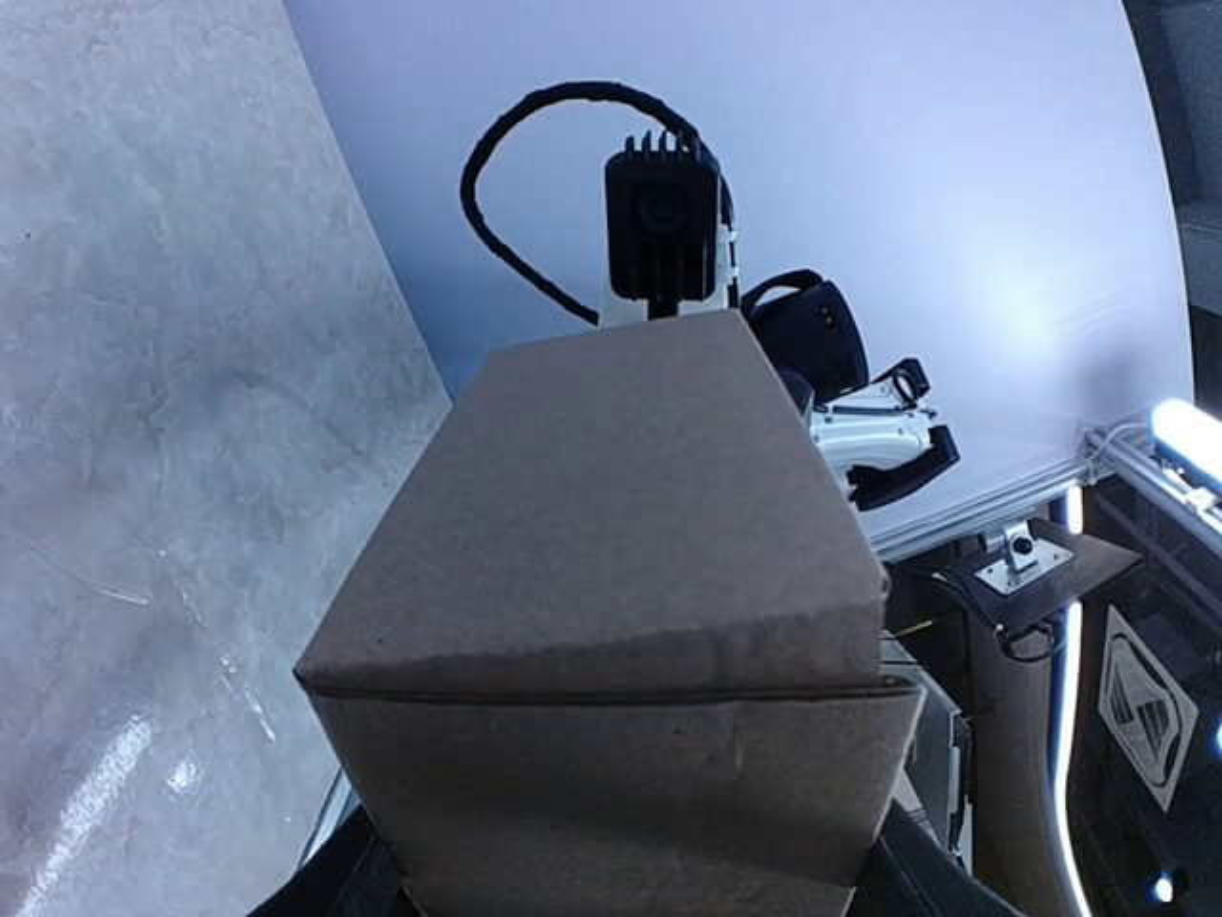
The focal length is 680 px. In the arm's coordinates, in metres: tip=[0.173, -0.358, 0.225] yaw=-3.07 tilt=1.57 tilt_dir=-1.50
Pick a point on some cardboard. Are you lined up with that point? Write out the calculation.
Cardboard: at (587, 669)
Spot straight below the gripper: (6, 845)
Gap right in the picture ≈ -0.042 m (measured parallel to the ground, though from here the point appears right of the landing spot)
Gap up in the picture ≈ -0.019 m (measured parallel to the ground, though from here the point appears above the landing spot)
Picture right, in the arm's axes = (cos(yaw), sin(yaw)) = (cos(-3.07), sin(-3.07)) = (-0.997, -0.072)
Picture up, in the arm's axes = (-sin(yaw), cos(yaw)) = (0.072, -0.997)
Move = gap right × picture right + gap up × picture up = -0.042 × (-0.997, -0.072) + (-0.019) × (0.072, -0.997) = (0.041, 0.022) m
New position = tip + move = (0.173, -0.358) + (0.041, 0.022) = (0.214, -0.336) m
Length of the move = √(0.041² + 0.022²) = 0.047 m
Lined up (within 0.02 m)? 0.047 ≥ 0.02, so no
